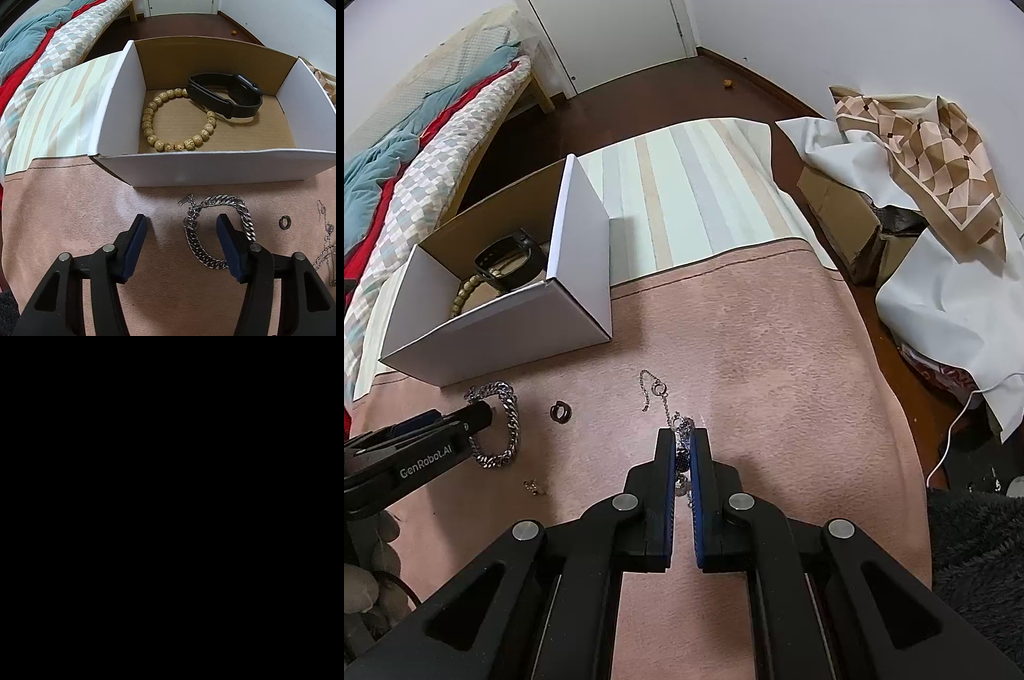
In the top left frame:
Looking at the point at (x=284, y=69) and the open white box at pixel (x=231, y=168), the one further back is the point at (x=284, y=69).
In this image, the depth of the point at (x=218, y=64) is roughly 13.1 cm.
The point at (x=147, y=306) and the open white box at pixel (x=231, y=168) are 13.5 cm apart.
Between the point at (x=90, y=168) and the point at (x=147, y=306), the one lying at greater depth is the point at (x=90, y=168).
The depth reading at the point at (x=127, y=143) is 11.6 cm.
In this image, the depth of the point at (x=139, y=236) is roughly 9.7 cm.
